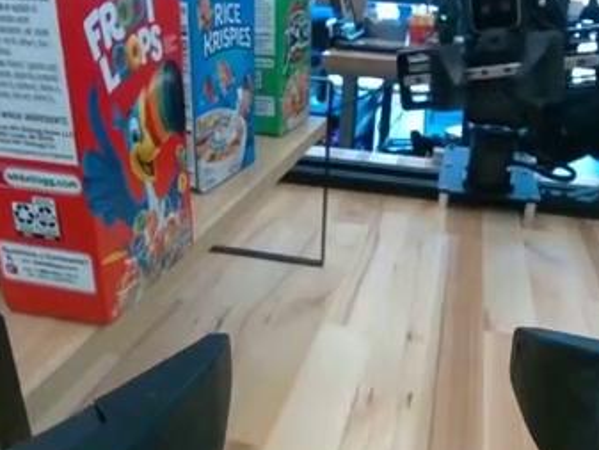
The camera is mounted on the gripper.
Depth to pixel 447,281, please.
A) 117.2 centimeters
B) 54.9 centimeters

B) 54.9 centimeters

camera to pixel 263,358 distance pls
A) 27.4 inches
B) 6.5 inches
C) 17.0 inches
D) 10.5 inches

C) 17.0 inches

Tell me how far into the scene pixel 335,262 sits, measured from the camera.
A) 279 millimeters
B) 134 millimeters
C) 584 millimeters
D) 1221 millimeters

C) 584 millimeters

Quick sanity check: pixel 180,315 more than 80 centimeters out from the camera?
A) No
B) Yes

A) No

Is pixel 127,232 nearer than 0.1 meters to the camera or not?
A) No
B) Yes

A) No

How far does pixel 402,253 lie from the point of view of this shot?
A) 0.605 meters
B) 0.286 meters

A) 0.605 meters

